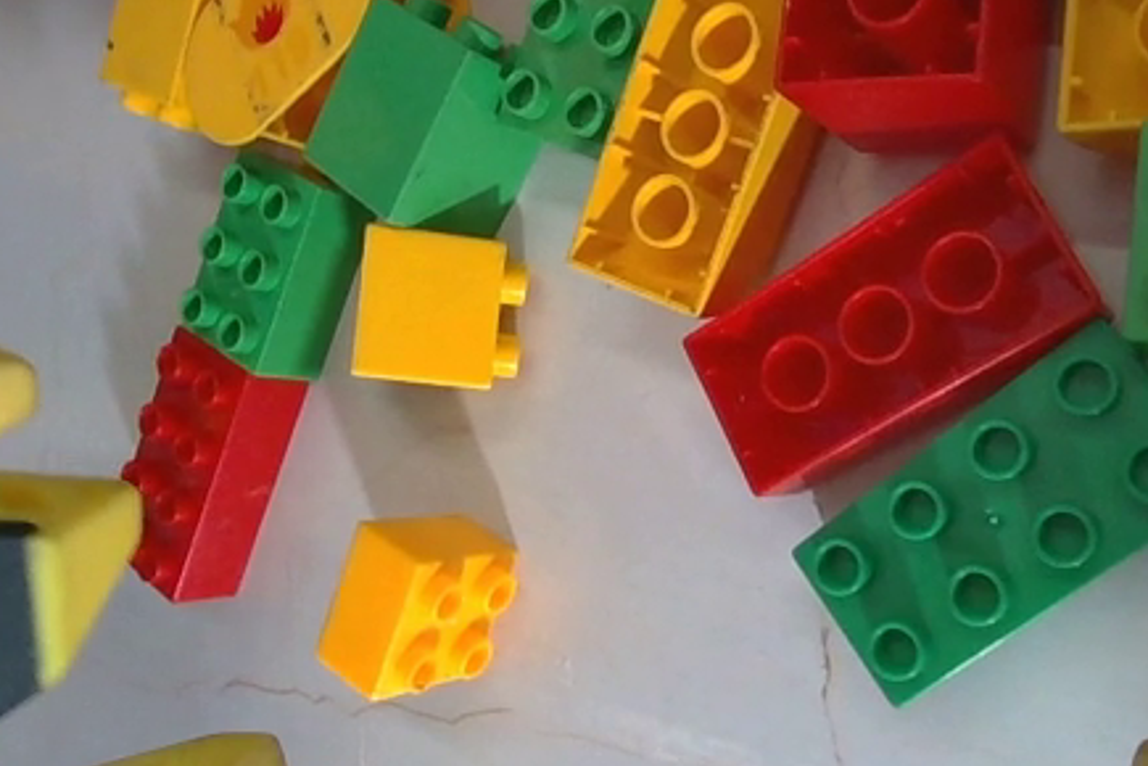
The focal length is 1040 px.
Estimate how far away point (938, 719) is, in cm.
18.4
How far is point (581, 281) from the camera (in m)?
0.224
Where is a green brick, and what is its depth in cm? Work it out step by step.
Pixel: (1017, 511)
Edge pixels: (948, 428), (1068, 596)
Size in the image = sqrt((1068 - 948)^2 + (596 - 428)^2) = 206 px
Real size: about 3.1 cm
Distance = focal length * real size / size in the image = 1040 * 3.1 / 206 = 15.7 cm
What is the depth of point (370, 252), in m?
0.212
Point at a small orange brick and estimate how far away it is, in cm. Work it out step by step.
Pixel: (418, 606)
Edge pixels: (390, 699), (451, 516)
Size in the image = sqrt((451 - 390)^2 + (699 - 516)^2) = 193 px
Real size: about 4.0 cm
Distance = focal length * real size / size in the image = 1040 * 4.0 / 193 = 21.6 cm
